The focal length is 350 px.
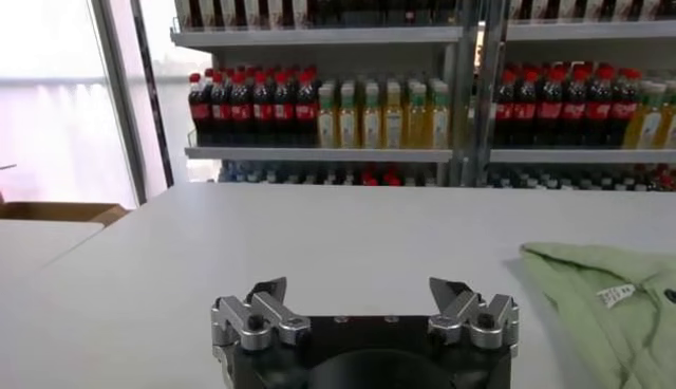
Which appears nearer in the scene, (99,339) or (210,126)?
(99,339)

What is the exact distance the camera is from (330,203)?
55.5 centimetres

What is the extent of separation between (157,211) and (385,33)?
0.80 metres

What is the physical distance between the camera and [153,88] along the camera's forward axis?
102.8 centimetres

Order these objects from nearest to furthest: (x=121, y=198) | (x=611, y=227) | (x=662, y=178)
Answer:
(x=611, y=227) < (x=662, y=178) < (x=121, y=198)

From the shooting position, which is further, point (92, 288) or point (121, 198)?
point (121, 198)

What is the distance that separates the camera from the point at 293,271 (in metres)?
0.39

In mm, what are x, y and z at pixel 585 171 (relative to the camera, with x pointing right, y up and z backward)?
(938, 107, -1308)

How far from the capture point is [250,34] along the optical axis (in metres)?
1.04

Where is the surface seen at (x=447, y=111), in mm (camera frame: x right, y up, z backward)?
(337, 273, -1073)

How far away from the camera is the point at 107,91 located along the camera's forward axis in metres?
1.81

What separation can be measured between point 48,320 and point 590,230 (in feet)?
2.05

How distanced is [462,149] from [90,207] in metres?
2.02

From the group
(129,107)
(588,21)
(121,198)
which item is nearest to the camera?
(588,21)

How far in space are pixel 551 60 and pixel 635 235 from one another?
1084 millimetres

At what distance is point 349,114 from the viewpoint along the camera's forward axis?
110.2 cm

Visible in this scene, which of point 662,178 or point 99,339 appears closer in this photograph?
point 99,339

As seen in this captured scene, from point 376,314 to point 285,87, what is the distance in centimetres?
92.4

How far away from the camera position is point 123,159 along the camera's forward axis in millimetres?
1949

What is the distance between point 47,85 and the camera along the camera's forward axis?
1821mm

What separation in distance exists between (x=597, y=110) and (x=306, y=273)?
3.595ft

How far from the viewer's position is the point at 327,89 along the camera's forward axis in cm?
109.6

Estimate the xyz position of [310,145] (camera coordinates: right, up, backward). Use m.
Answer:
(-0.093, 0.180, -1.153)
